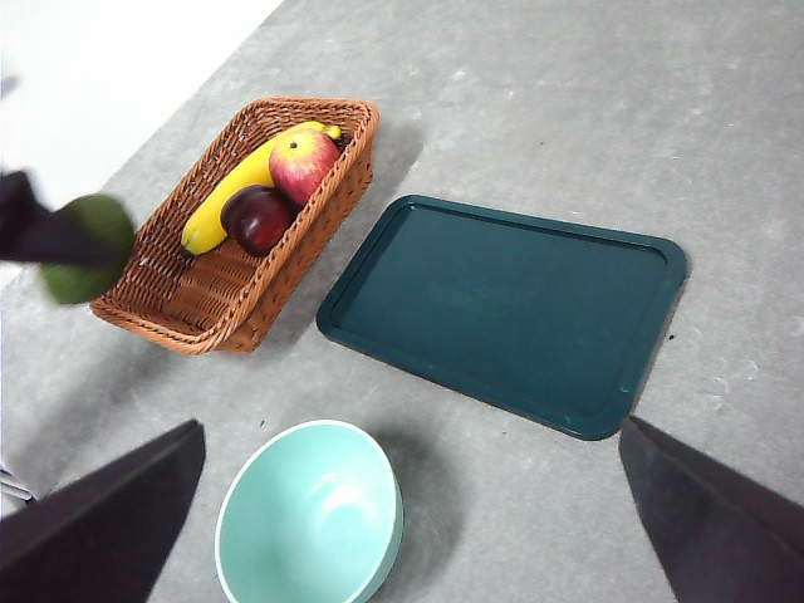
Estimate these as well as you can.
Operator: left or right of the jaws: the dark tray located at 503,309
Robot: right
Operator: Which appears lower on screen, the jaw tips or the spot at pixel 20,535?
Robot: the spot at pixel 20,535
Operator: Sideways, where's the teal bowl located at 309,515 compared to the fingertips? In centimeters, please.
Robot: left by 7.1 cm
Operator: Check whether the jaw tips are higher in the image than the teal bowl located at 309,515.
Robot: yes
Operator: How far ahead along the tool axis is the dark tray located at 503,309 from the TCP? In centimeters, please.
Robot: 29.9 cm
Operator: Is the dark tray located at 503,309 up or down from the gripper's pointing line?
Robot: down
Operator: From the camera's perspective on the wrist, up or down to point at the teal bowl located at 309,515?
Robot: down
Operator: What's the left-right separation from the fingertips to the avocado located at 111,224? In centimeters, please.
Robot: left by 20.9 cm
